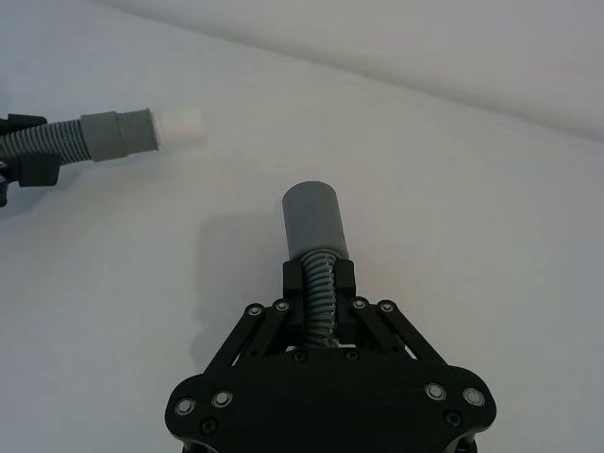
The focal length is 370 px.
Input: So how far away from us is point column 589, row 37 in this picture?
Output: About 27.1 cm.
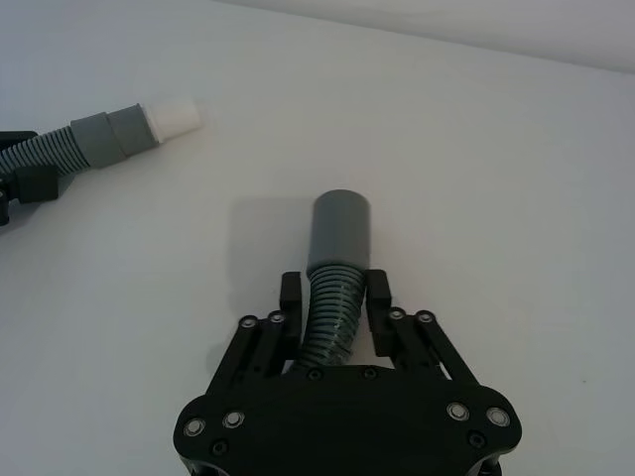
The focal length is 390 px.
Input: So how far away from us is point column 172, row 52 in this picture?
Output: About 27.4 cm.
